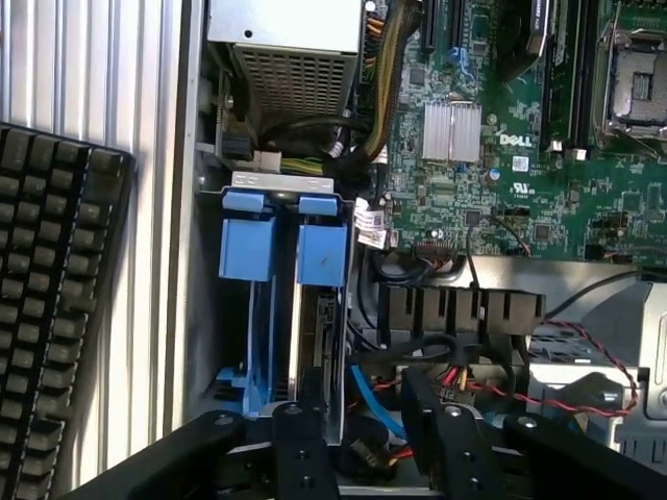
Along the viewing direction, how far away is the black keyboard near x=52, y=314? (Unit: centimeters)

30.1 cm

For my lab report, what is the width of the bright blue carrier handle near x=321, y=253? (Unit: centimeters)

2.1 cm

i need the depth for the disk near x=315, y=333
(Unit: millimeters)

190 mm

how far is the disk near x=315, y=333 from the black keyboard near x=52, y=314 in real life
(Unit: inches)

9.0 in

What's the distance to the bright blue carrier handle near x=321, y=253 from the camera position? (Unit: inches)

7.2 in

